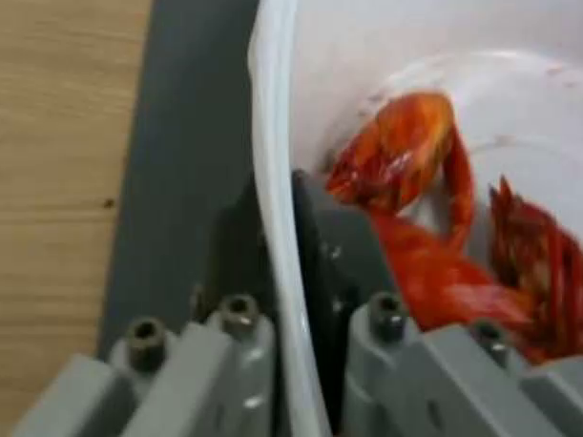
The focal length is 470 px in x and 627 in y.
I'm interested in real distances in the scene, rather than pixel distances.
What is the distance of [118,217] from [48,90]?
0.197 ft

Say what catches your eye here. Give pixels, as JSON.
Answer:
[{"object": "scraps", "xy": [451, 260]}]

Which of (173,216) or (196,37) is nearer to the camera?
(173,216)

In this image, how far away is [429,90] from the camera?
0.210 m

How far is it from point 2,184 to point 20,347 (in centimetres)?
5.3

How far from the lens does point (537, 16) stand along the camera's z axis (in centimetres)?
20.7

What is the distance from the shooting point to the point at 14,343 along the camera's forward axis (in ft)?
0.510

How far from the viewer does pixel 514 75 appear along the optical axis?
215mm

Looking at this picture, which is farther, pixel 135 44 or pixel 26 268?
pixel 135 44

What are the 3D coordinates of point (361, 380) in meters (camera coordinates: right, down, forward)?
(0.013, 0.024, 0.094)

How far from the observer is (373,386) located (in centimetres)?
9.3

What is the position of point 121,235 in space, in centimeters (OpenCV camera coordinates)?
(-6.5, 0.5, 17.1)

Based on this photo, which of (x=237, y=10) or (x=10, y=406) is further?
(x=237, y=10)

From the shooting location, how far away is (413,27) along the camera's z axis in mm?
200

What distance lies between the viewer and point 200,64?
20.0 centimetres

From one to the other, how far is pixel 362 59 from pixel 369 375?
123 mm

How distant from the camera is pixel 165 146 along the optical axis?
0.185m

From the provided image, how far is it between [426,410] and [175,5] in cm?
17.9
